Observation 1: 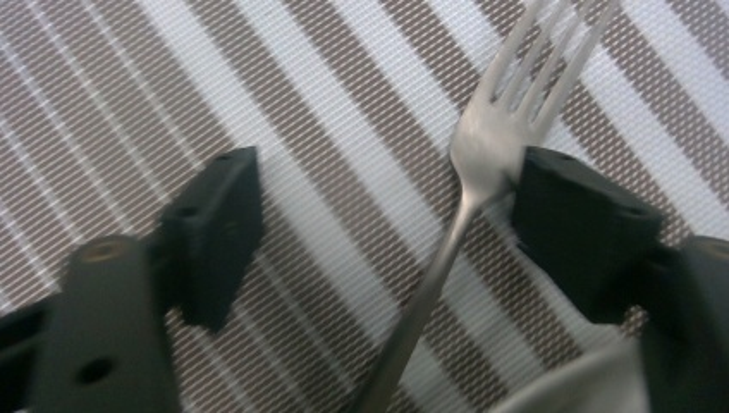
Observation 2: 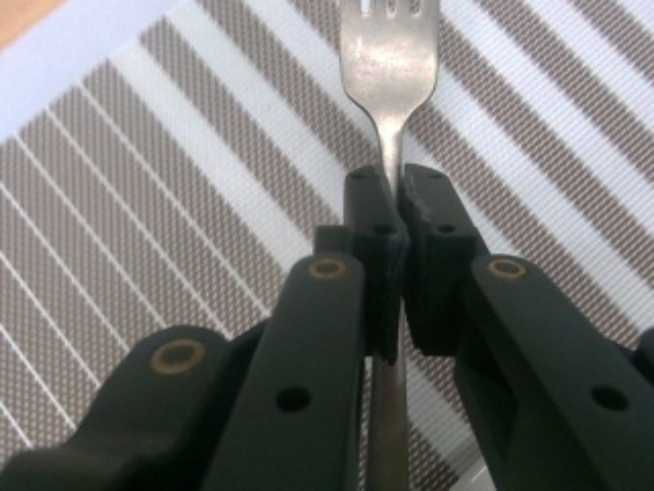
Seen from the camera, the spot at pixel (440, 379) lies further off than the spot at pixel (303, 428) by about 7.6 centimetres.
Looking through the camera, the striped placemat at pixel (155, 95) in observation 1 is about 10.4 centimetres away.
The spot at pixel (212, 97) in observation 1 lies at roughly 10.4 centimetres from the camera.
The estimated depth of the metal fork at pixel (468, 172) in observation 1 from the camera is 10.3 centimetres.
